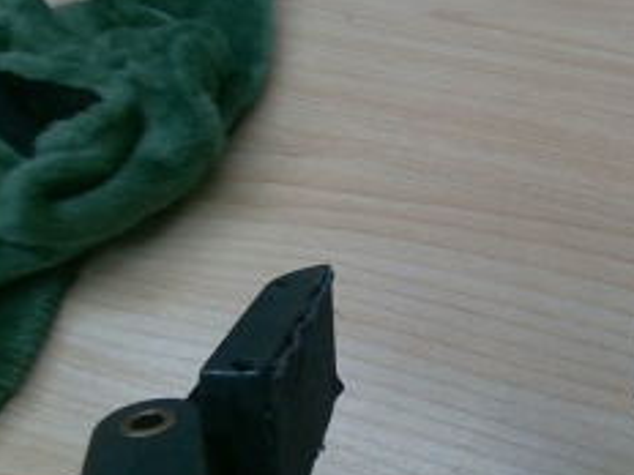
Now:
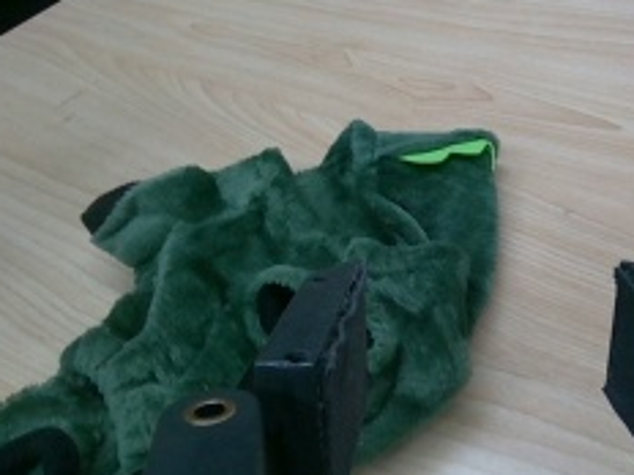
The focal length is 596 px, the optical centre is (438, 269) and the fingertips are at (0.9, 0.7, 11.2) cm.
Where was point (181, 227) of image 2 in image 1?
out of view
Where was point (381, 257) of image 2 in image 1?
[124, 41]
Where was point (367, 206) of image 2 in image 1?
[125, 17]
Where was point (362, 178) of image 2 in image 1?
out of view
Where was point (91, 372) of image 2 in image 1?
out of view
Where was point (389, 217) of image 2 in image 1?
[146, 19]
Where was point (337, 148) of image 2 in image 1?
out of view
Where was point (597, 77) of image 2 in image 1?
out of view
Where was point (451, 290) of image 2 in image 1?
[199, 59]
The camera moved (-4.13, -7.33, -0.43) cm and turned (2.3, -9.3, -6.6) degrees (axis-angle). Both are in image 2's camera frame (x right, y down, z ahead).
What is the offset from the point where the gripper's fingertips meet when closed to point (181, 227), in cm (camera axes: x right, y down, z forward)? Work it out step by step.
Same point in image 1: out of view, so can't triangulate
Depth by eye: about 24.3 cm
Right of the camera = (x - centre x) * depth / focal length = (181 - 438) * 24.3 / 596 = -10.5 cm
Down from the camera = (y - centre y) * depth / focal length = (227 - 269) * 24.3 / 596 = -1.7 cm
Offset = (right, down, depth) - fingertips = (-10.5, -1.7, 24.3) - (0.9, 0.7, 11.2) = (-11.4, -2.4, 13.1) cm
Between the fingers? no
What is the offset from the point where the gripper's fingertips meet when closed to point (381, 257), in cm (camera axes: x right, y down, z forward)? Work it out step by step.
Same point in image 1: (124, 41)
Lens distortion: small
With the camera's turn undone = (124, 41) rotated by (-2.3, 9.3, 6.6) degrees = (266, 55)
Shift in y = 55 - 257 = -202 px
Pixels from centre = 55 - 269 = -214 px
Depth = (focal length * move down - pixels from centre * move ahead) / shift = (596 * (-7.33) - (-214) * (-0.43)) / (-202) = (-4368.68 - 92.02) / (-202) = -4460.7 / (-202) = 22.1 cm
Right of the camera = (x - centre x) * depth / focal length = (381 - 438) * 22.1 / 596 = -2.1 cm
Down from the camera = (y - centre y) * depth / focal length = (257 - 269) * 22.1 / 596 = -0.4 cm
Offset = (right, down, depth) - fingertips = (-2.1, -0.4, 22.1) - (0.9, 0.7, 11.2) = (-3.0, -1.1, 10.9) cm
Between the fingers? no
